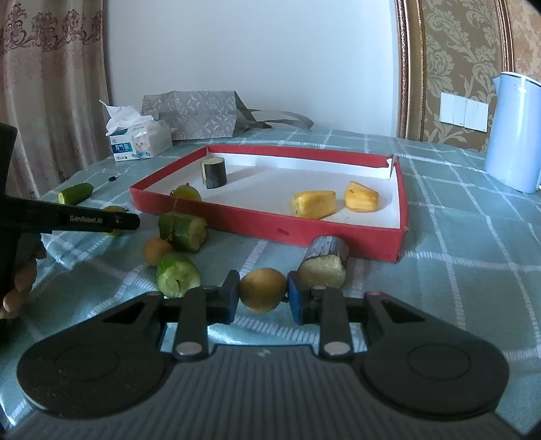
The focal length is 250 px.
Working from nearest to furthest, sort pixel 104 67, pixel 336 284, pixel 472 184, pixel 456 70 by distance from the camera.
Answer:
pixel 336 284, pixel 472 184, pixel 456 70, pixel 104 67

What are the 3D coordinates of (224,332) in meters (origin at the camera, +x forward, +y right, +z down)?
(0.151, -0.025, 0.077)

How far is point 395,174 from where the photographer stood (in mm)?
322

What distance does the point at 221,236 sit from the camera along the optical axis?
253mm

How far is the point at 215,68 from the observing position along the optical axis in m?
0.815

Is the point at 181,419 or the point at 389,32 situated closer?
the point at 181,419

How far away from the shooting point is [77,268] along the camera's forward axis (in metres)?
0.210

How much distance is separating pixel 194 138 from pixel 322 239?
512 mm

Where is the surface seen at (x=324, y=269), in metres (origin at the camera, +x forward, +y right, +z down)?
(0.166, 0.042, 0.037)

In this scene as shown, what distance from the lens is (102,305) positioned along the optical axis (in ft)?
0.558

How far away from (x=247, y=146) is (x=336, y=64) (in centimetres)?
52.0

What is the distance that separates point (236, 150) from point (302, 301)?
1.218 feet

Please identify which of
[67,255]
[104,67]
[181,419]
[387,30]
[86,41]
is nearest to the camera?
[181,419]

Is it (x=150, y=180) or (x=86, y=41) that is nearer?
(x=150, y=180)

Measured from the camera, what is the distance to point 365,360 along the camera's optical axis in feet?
0.161

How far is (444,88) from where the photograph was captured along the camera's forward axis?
51.6cm

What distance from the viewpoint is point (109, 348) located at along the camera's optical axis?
0.160 ft

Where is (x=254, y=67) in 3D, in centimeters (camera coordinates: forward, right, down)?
(77.4, -3.0, -51.2)

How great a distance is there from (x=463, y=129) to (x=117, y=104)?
1457 millimetres

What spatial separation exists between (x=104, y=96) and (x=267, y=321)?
51.85 inches

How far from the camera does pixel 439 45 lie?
1.501 ft

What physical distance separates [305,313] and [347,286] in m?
0.105
